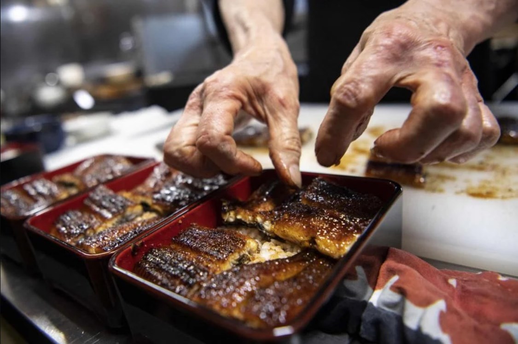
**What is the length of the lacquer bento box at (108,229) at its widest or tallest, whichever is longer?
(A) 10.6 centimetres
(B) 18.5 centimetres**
B

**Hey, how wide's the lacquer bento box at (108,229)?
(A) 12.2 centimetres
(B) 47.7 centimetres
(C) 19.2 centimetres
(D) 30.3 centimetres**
A

